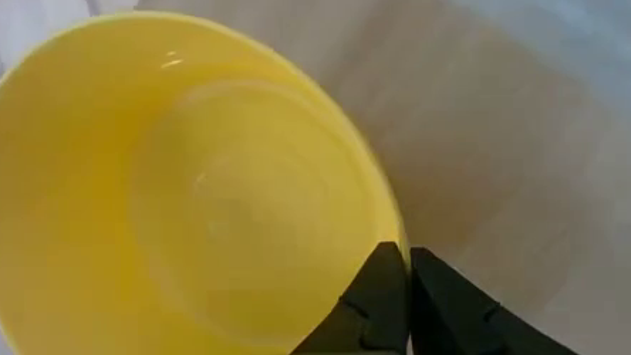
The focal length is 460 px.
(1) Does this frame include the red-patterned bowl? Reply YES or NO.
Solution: NO.
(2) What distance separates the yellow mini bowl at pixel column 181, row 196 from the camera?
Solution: ~6 inches.
